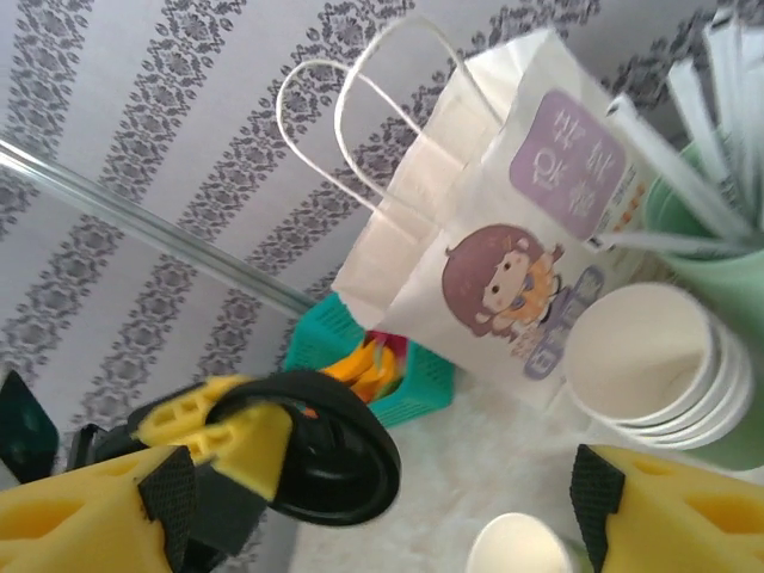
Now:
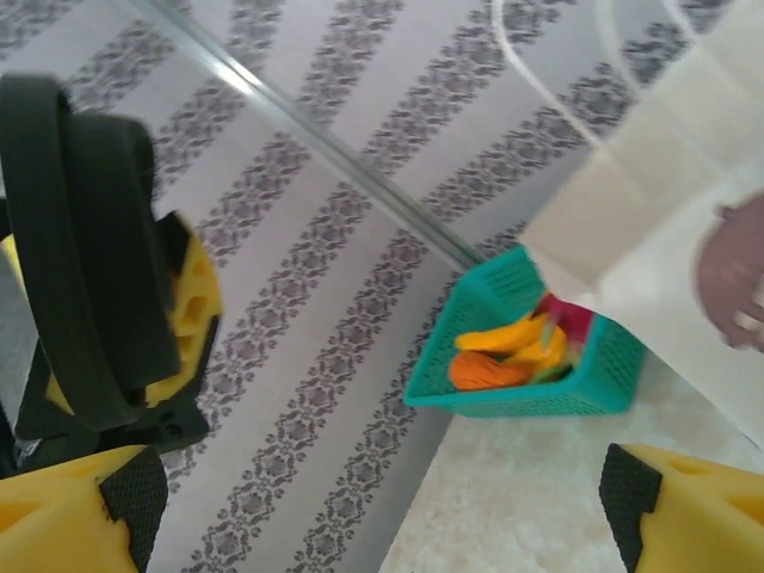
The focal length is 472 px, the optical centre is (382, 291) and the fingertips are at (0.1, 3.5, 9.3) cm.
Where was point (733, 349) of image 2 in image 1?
[481, 338]
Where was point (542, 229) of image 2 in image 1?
[348, 277]
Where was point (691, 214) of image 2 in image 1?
[430, 257]
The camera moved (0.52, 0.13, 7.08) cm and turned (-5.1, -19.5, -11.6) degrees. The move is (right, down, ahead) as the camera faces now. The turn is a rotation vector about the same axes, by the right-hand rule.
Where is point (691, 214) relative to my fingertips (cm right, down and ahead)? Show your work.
Match in image 1: (430, 257)
Lens distortion: small
With the camera's turn undone = (430, 257) rotated by (5.1, 19.5, 11.6) degrees = (617, 238)
Parallax in x = 617 - 691 = -74 px
Pixels from centre = 617 - 382 = 235 px
Depth = (focal length · move right - pixels from centre · move ahead) / parallax = (472 · 0.52 - 235 · 7.08) / (-74) = (245.44 - 1663.8) / (-74) = -1418.36 / (-74) = 19.2 cm
Right of the camera ≈ 12.8 cm
Down from the camera ≈ -3.2 cm
From the fingertips = (right, down, depth) - fingertips = (12.8, -3.2, 19.2) - (0.1, 3.5, 9.3) = (12.7, -6.7, 9.9) cm
Between the fingers? no
